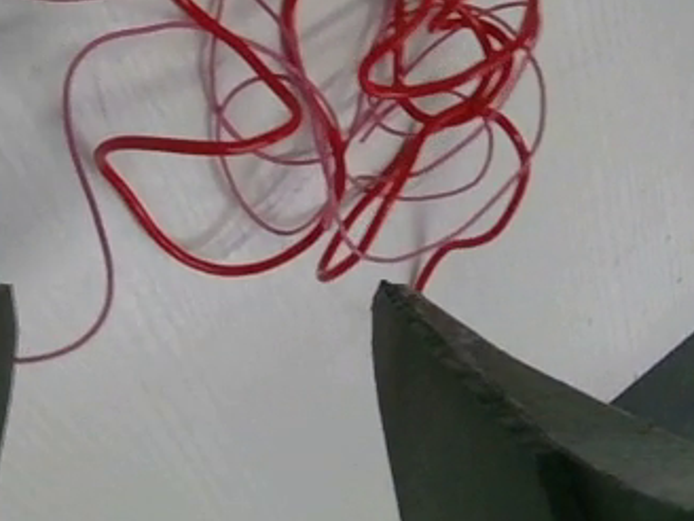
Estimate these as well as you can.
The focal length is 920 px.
**Question:** What distance separates the point at (350,77) from the camera? No need to be exact.
**Answer:** 22 cm from the camera.

**Question:** Along the viewing direction, how far away is the surface at (278,272)? No need to be exact.
**Answer:** 24 cm, roughly.

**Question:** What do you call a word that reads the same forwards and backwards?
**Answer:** A palindrome

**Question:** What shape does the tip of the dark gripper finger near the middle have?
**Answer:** Tapered, narrowing toward the top

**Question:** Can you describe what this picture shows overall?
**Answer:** A tangle of red cords, some thick and bright and some thin and pinkish, lies on a pale surface. Dark gripper fingers reach in from the lower part of the view.

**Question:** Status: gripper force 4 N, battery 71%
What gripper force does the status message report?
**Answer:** 4 N

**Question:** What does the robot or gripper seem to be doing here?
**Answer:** It seems to be handling or untangling a jumble of cords.

